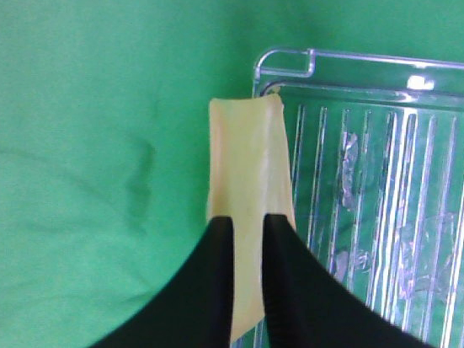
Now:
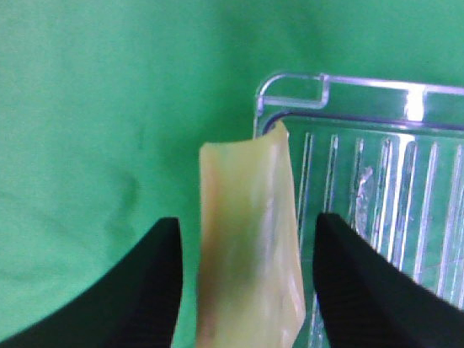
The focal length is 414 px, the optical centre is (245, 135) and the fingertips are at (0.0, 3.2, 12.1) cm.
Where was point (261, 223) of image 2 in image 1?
[259, 167]
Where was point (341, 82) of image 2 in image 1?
[326, 55]
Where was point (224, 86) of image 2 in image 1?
[227, 62]
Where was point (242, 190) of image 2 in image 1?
[244, 138]
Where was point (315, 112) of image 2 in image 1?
[303, 80]
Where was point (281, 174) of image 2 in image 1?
[275, 130]
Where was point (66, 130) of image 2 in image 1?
[91, 102]
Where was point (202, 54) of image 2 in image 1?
[209, 37]
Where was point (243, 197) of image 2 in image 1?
[244, 144]
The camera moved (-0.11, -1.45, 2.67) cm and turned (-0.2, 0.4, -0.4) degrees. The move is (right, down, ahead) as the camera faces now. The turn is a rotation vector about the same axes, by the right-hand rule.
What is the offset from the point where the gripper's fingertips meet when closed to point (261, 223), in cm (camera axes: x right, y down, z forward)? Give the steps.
In image 1: (259, 167)
Lens distortion: small
With the camera's turn undone = (259, 167) rotated by (0.2, -0.4, 0.4) degrees = (256, 166)
Disparity in y = 166 - 223 = -57 px
Pixels from centre = 166 - 135 = 31 px
Depth = (focal length × move down - pixels from centre × move ahead) / disparity = (414 × (-1.45) - 31 × 2.67) / (-57) = (-600.3 - 82.77) / (-57) = -683.07 / (-57) = 12.0 cm
Right of the camera = (x - centre x) × depth / focal length = (261 - 245) × 12.0 / 414 = 0.5 cm
Down from the camera = (y - centre y) × depth / focal length = (223 - 135) × 12.0 / 414 = 2.6 cm
Offset = (right, down, depth) - fingertips = (0.5, 2.6, 12.0) - (0.0, 3.2, 12.1) = (0.5, -0.6, -0.1) cm
If I closed now, would that point be between the fingertips? yes
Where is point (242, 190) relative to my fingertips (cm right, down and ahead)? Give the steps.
In image 1: (244, 138)
Lens distortion: small
With the camera's turn undone = (244, 138) rotated by (0.2, -0.4, 0.4) degrees = (241, 137)
Disparity in y = 137 - 190 = -53 px
Pixels from centre = 137 - 135 = 2 px
Depth = (focal length × move down - pixels from centre × move ahead) / disparity = (414 × (-1.45) - 2 × 2.67) / (-53) = (-600.3 - 5.34) / (-53) = -605.64 / (-53) = 11.4 cm
Right of the camera = (x - centre x) × depth / focal length = (242 - 245) × 11.4 / 414 = -0.1 cm
Down from the camera = (y - centre y) × depth / focal length = (190 - 135) × 11.4 / 414 = 1.5 cm
Offset = (right, down, depth) - fingertips = (-0.1, 1.5, 11.4) - (0.0, 3.2, 12.1) = (-0.1, -1.7, -0.7) cm
If I closed now, would that point be between the fingertips? maybe
